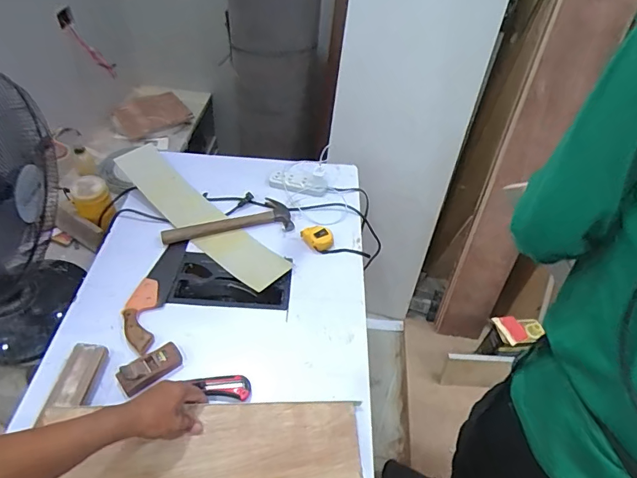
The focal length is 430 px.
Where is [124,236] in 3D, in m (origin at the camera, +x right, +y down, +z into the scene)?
(-0.469, -0.007, 1.032)

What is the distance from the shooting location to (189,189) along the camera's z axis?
1.132 metres

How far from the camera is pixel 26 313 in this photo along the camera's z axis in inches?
41.00

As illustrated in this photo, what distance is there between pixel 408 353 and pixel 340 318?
0.965 metres

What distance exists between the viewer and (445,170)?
5.062 feet

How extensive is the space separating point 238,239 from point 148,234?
8.53 inches

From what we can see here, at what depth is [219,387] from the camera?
0.764 m

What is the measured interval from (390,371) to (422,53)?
1.174 m

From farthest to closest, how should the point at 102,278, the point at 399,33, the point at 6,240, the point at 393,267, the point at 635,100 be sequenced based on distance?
the point at 393,267
the point at 399,33
the point at 102,278
the point at 6,240
the point at 635,100

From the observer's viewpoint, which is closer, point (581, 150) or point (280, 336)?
point (581, 150)

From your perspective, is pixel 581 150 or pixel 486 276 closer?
pixel 581 150

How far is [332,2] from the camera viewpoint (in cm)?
130.4

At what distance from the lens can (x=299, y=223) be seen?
1.086 m

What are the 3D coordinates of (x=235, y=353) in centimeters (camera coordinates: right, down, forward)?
(-16.4, 22.7, 84.8)

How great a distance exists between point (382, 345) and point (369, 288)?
24.4 cm

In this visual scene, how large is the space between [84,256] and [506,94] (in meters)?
1.382

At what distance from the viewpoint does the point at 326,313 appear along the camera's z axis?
35.56 inches

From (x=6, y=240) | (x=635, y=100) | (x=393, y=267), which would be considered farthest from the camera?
(x=393, y=267)

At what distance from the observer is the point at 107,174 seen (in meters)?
1.423

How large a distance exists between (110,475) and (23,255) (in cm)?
82.7

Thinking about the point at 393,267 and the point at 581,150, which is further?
the point at 393,267

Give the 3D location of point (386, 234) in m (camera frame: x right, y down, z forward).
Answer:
(0.270, -0.020, 1.698)

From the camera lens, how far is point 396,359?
5.726 ft
